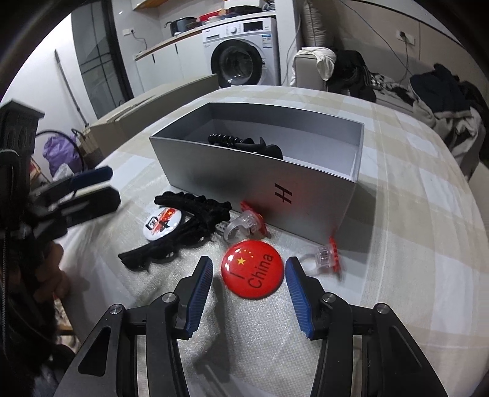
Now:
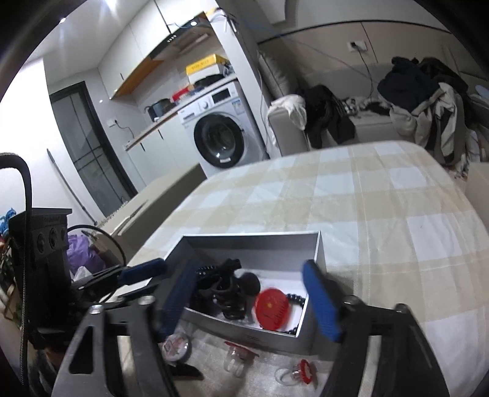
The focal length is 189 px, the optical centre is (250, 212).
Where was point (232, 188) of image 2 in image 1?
[250, 97]
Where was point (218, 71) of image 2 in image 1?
[257, 4]
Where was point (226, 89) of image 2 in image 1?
[260, 22]
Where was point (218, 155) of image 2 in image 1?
[230, 80]
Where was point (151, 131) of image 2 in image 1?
[167, 44]
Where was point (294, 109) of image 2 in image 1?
[324, 60]
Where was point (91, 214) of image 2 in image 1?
[85, 115]
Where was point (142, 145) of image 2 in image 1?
[153, 57]
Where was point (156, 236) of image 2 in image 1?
[157, 124]
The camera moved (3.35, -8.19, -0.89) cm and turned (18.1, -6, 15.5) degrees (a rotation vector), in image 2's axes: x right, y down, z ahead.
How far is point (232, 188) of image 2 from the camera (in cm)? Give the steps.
Match in image 1: (250, 97)
Lens distortion: too large to triangulate
Depth ≈ 48.2 cm
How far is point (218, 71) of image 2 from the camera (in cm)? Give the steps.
Match in image 1: (257, 4)
Lens distortion: too large to triangulate
Depth ≈ 115.0 cm
